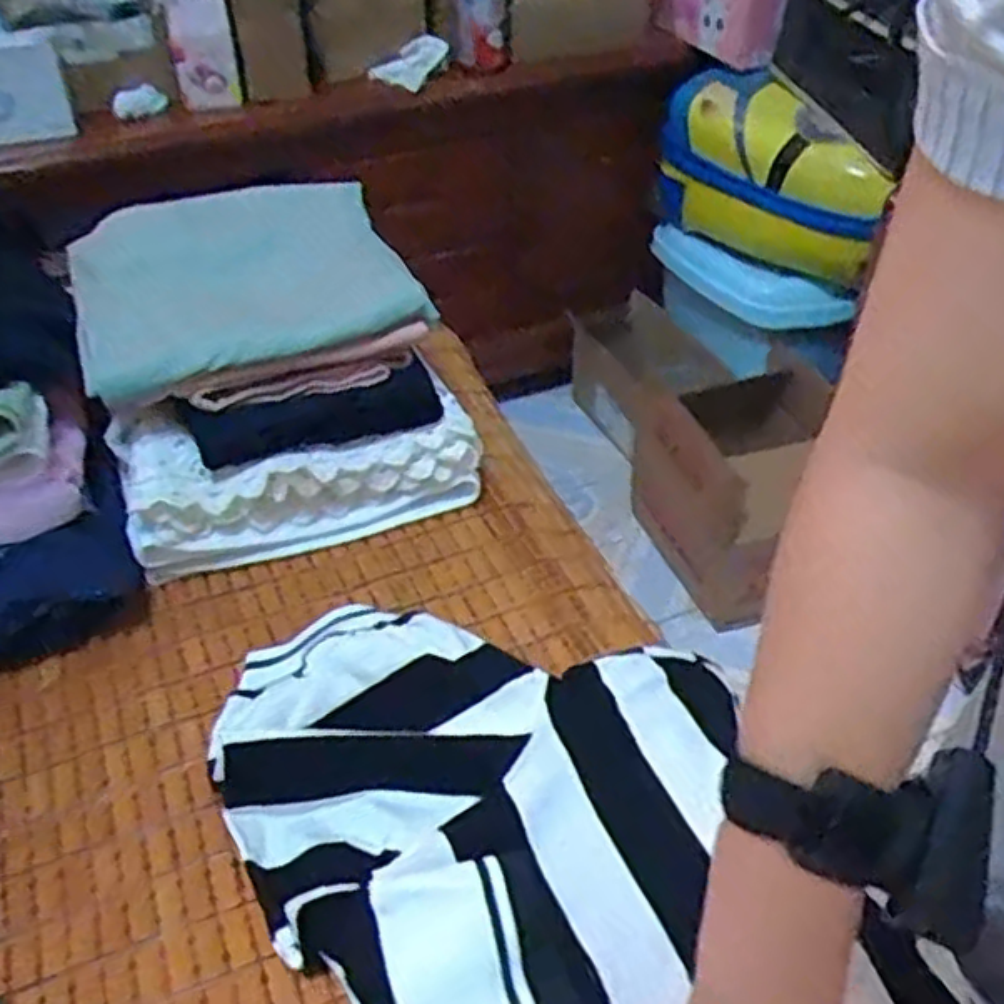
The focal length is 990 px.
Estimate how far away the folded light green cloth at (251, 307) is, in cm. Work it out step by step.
Edge pixels: (84, 388), (427, 293)
True size ~ 26.0 cm
Size in the image = sqrt((427 - 84)**2 + (388 - 293)**2) = 356 px
Depth = focal length * true size / size in the image = 990 * 26.0 / 356 = 72.3 cm
